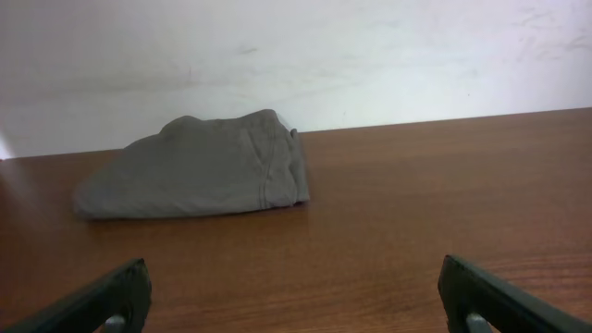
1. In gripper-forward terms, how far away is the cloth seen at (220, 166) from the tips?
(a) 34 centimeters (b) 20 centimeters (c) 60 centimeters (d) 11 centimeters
a
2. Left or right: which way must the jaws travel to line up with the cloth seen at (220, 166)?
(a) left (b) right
a
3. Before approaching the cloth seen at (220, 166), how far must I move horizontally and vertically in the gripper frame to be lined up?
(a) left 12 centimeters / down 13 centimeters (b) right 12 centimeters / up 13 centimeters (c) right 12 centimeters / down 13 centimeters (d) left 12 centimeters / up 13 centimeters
a
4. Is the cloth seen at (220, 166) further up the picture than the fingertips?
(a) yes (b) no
a
